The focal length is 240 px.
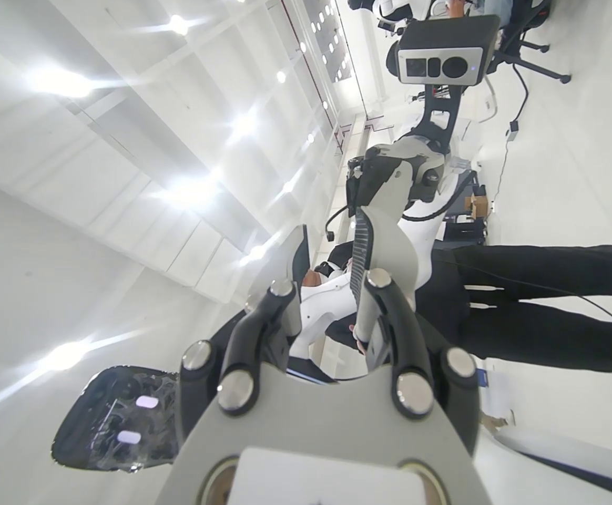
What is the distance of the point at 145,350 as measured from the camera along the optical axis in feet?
12.498

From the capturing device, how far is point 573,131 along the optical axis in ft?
4.424

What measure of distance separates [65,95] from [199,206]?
2029 millimetres

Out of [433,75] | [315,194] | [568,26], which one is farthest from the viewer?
[315,194]

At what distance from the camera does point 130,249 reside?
11.612 feet

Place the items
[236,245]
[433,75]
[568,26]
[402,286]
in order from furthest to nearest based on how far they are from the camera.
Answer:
[236,245], [568,26], [433,75], [402,286]

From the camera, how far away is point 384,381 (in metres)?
0.065

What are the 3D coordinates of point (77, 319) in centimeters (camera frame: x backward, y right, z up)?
(-335.0, -283.5, -79.1)

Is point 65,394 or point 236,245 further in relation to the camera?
point 236,245

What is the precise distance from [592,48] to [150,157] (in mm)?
4729

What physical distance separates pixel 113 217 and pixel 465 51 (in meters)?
4.265

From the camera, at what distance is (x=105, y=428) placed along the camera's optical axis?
0.485 metres

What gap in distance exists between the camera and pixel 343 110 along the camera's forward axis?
21.997 feet

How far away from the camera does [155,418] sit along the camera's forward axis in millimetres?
506

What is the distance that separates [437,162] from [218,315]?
15.731 ft

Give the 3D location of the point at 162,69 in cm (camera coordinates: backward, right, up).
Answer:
(-339.6, -211.9, 274.3)

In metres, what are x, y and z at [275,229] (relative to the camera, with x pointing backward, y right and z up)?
(-5.015, -0.616, 0.527)

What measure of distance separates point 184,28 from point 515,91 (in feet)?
15.632

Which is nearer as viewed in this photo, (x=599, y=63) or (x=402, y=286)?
(x=402, y=286)

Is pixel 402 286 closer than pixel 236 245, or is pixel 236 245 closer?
pixel 402 286

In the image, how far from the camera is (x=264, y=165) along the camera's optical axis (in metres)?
4.761

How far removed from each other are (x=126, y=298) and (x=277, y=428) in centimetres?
435.7

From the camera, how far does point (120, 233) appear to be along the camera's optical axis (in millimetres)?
3476
